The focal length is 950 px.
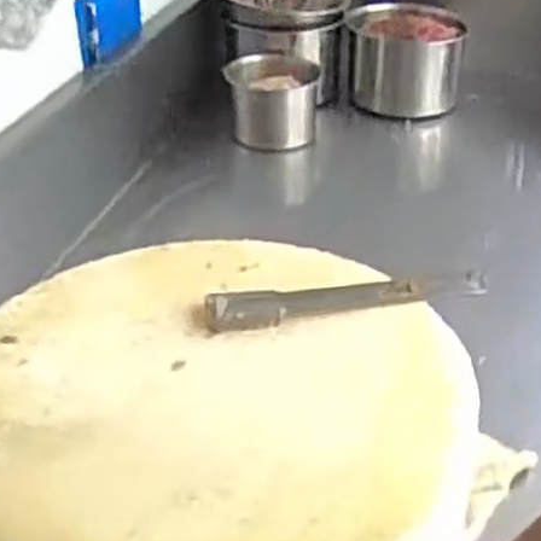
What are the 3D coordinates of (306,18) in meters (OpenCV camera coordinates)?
(0.046, -0.334, 1.240)

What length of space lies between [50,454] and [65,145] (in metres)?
0.522

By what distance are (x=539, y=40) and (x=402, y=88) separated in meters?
0.271

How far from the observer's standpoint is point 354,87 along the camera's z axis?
1303 millimetres

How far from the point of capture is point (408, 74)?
1.283 meters

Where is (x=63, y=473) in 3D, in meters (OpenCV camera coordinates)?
(-0.127, 0.125, 0.629)

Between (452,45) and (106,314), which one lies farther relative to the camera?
(452,45)

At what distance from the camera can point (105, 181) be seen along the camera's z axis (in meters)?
1.164

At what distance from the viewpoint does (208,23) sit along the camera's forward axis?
4.014ft

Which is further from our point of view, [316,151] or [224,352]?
[316,151]

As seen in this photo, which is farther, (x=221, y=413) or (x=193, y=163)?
(x=193, y=163)

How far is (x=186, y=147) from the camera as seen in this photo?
1.201 m

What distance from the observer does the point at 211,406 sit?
70.4 centimetres

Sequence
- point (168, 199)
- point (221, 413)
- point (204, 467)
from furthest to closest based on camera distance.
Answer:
point (168, 199), point (221, 413), point (204, 467)

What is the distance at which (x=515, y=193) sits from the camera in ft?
3.815

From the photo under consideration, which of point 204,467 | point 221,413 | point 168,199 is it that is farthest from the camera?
point 168,199

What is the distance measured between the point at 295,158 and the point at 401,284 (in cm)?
49.1

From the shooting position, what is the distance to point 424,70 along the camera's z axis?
128.1cm

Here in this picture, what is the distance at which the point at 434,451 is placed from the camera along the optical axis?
715 mm

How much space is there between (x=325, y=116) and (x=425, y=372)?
65.4cm

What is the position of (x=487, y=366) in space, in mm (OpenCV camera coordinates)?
(191, 85, 834)

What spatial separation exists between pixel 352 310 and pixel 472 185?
489 millimetres

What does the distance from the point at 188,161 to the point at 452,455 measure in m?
0.598
